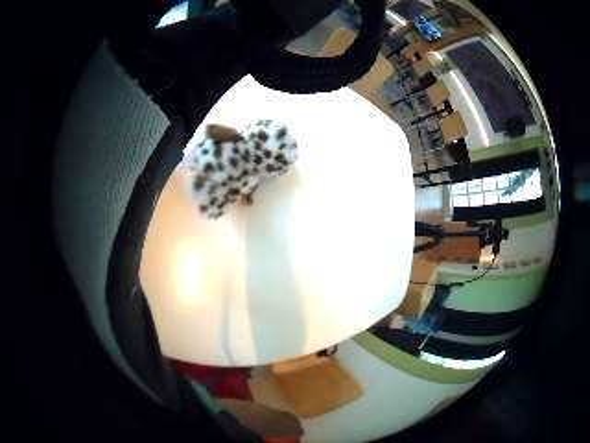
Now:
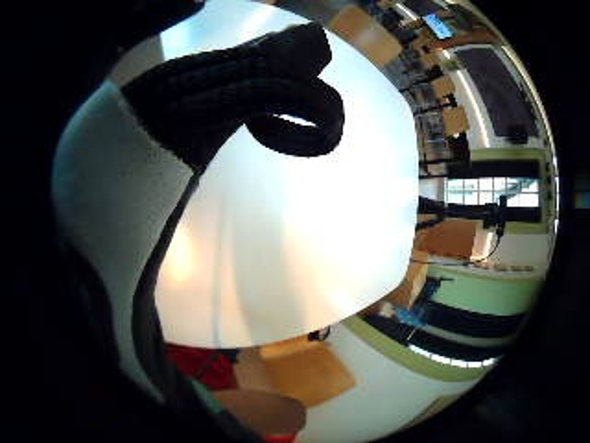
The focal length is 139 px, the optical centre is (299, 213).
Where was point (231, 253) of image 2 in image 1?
[246, 308]
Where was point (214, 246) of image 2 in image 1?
[234, 304]
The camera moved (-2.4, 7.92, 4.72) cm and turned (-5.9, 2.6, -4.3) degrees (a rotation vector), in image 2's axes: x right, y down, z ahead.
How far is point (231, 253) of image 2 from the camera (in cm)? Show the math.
In image 1: (246, 308)
Lens distortion: too large to triangulate
Estimated depth: about 15.4 cm
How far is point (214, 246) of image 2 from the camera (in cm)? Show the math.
In image 1: (234, 304)
Lens distortion: too large to triangulate
Estimated depth: about 14.6 cm
